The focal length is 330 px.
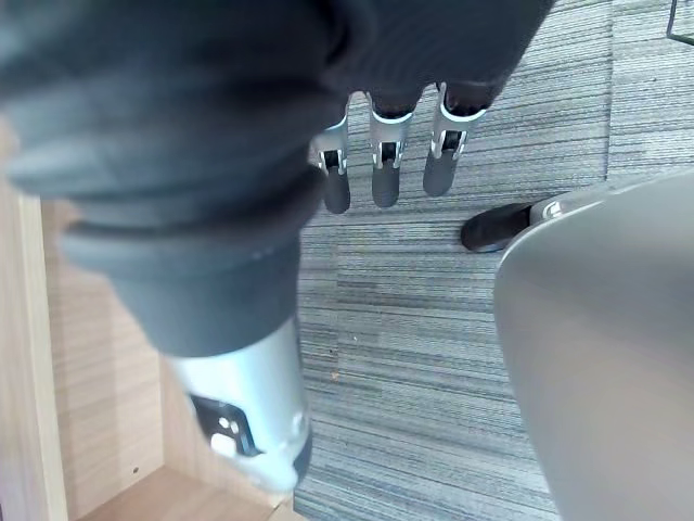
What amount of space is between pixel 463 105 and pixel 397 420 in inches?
25.80

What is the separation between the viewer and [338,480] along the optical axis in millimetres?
733

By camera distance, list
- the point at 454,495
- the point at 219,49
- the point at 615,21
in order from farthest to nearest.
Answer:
the point at 454,495
the point at 615,21
the point at 219,49

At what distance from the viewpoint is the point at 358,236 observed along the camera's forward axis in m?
0.67

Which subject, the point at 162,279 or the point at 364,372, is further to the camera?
the point at 364,372

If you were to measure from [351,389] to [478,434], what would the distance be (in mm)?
253

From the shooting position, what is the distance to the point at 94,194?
4.0cm

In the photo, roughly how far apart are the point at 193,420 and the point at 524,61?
3.243ft

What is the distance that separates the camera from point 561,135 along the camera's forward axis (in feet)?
1.69

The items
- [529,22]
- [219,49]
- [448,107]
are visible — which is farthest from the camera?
[448,107]

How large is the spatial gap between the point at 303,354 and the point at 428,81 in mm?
722

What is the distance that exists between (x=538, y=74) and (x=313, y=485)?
0.92 meters

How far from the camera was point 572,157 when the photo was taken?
511 mm

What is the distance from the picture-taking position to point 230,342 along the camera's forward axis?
5.3 centimetres

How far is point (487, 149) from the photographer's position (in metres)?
0.56

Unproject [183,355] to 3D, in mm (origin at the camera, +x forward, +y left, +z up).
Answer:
(53, 25, -13)

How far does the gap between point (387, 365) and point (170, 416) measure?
573 millimetres

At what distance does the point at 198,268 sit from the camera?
4.5 centimetres

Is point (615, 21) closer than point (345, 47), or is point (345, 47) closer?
point (345, 47)

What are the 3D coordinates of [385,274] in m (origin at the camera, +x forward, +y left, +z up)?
(0.654, -0.094, 0.000)

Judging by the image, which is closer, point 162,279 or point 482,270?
point 162,279

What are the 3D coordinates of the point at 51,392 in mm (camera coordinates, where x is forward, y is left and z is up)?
(357, 312, -129)

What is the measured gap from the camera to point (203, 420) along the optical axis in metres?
0.06
